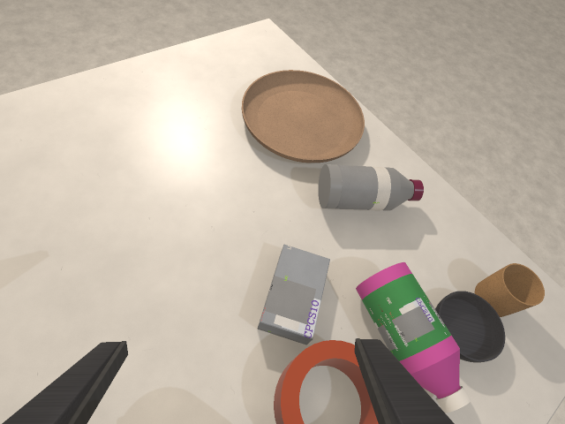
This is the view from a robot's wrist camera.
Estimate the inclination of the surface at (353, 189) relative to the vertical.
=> 50°.
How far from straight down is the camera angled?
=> 32°.
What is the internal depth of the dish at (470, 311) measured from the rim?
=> 1.8 cm.
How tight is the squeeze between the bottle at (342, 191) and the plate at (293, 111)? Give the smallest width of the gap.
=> 2.1 cm.
